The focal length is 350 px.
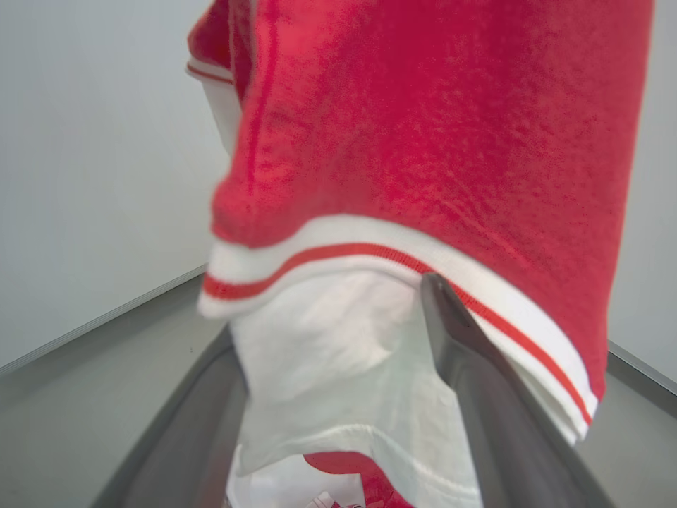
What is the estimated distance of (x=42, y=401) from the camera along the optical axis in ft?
1.630

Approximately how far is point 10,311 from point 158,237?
0.197 metres

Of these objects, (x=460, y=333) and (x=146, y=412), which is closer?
(x=460, y=333)

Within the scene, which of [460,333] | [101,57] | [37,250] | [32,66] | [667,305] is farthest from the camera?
[667,305]

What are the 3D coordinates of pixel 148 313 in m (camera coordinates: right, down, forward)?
(-0.346, 0.109, 0.627)

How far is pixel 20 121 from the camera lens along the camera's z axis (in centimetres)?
33.3

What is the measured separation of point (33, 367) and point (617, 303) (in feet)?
2.948

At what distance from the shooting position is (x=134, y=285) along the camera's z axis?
53.0 cm

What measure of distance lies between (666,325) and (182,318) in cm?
75.6

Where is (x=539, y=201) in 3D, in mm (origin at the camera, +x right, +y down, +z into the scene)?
(62, -16, 106)

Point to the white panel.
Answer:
(339,353)

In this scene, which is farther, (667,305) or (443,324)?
(667,305)

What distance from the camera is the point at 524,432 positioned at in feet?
0.195

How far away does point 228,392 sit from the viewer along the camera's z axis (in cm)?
7.3

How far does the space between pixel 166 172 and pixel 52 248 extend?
16.5 centimetres

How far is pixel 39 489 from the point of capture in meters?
0.415

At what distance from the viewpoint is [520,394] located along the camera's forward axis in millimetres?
66

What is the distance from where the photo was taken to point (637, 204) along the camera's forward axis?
431mm
